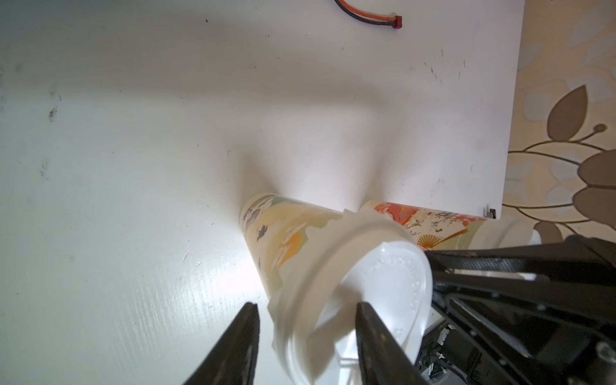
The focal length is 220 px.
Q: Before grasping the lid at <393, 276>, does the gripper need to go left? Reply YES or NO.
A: NO
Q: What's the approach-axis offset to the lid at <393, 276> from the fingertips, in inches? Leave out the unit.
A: 0.7
